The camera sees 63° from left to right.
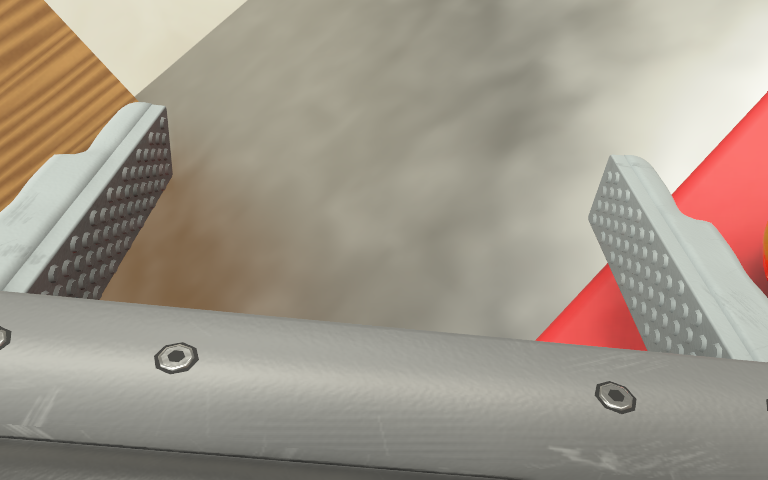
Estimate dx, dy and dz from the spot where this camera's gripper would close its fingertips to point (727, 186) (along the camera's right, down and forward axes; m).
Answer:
(0.099, 0.004, 0.021)

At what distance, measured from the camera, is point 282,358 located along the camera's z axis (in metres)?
0.07

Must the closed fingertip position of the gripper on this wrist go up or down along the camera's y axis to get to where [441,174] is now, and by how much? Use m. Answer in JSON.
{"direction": "up", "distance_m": 0.025}

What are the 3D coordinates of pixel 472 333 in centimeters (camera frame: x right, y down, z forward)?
(4.8, 5.1, 34.2)

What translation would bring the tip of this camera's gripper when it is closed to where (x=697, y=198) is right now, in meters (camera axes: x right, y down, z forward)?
(0.091, 0.007, 0.023)

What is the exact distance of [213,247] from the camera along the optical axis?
0.49 meters

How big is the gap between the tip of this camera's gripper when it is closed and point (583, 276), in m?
0.20

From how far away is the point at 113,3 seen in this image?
234.2 centimetres

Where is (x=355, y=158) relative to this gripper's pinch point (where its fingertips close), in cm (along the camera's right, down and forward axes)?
(-2.3, -4.2, 31.7)

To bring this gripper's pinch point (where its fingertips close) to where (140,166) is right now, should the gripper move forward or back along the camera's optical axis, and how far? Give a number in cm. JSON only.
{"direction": "back", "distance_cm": 2.3}

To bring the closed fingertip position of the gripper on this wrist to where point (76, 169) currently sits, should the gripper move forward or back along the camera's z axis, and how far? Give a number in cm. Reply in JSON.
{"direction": "back", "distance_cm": 3.9}

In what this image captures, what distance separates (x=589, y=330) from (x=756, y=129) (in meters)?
0.08

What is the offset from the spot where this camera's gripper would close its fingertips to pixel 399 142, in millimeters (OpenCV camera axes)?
(11, -53, 306)

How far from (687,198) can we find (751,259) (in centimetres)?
2.7

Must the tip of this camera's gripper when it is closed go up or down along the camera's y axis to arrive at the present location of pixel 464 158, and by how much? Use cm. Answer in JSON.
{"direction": "up", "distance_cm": 3.6}

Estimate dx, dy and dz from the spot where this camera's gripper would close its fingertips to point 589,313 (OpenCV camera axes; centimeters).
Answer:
(5.7, 4.0, 1.6)

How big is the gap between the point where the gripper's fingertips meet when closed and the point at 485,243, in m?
0.22

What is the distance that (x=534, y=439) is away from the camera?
0.220 feet

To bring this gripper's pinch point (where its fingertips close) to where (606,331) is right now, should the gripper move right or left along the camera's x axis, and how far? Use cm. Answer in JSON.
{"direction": "right", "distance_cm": 6.0}
